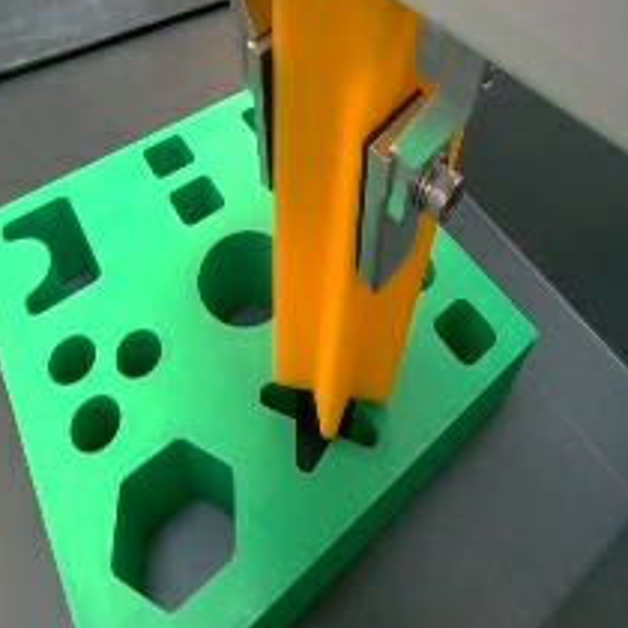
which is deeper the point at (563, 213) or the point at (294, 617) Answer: point at (563, 213)
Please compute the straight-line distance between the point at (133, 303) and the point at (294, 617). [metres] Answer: 0.141
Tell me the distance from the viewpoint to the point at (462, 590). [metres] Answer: 0.230
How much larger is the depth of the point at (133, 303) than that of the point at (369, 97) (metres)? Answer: 0.129
